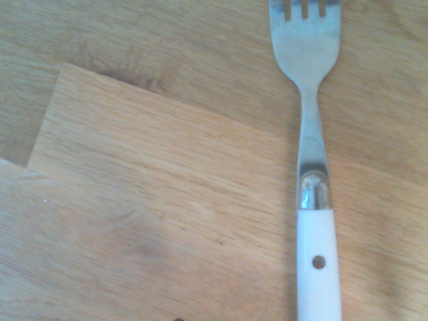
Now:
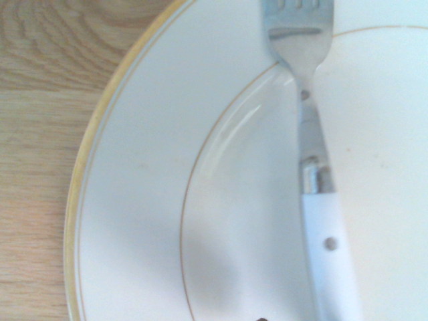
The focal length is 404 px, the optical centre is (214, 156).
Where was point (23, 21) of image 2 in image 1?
out of view
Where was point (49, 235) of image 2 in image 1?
out of view
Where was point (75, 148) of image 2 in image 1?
out of view
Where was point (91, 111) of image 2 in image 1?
out of view
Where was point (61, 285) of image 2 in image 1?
out of view
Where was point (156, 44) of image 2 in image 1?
out of view
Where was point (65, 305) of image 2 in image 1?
out of view
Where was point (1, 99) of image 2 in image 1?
out of view
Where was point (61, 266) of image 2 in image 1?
out of view
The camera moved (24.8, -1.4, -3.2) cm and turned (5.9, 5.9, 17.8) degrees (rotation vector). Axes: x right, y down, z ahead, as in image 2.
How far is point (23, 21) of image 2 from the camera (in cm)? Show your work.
In image 1: out of view, so can't triangulate
Estimated depth ≈ 19.0 cm
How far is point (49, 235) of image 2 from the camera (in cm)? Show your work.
In image 1: out of view, so can't triangulate
Estimated depth ≈ 18.2 cm
